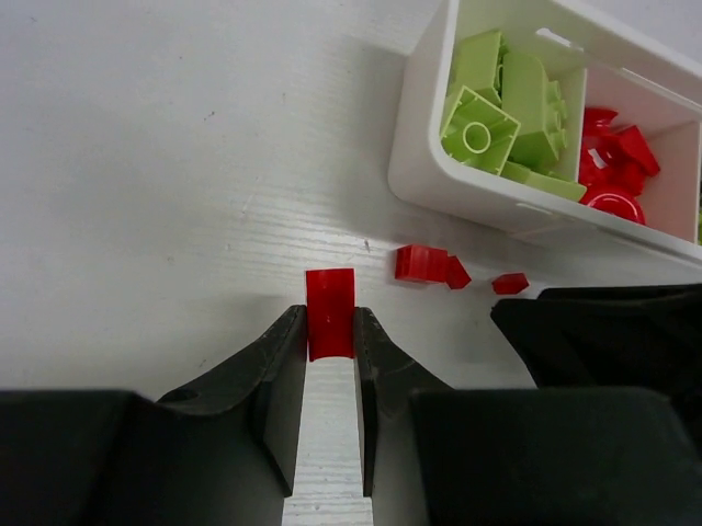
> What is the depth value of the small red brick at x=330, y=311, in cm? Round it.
14cm
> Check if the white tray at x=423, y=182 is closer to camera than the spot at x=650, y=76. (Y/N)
Y
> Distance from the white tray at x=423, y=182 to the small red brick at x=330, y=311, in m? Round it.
0.07m
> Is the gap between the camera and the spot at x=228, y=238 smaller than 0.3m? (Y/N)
Y
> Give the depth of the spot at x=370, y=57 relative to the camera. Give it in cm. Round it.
22cm
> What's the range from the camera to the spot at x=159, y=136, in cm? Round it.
18cm
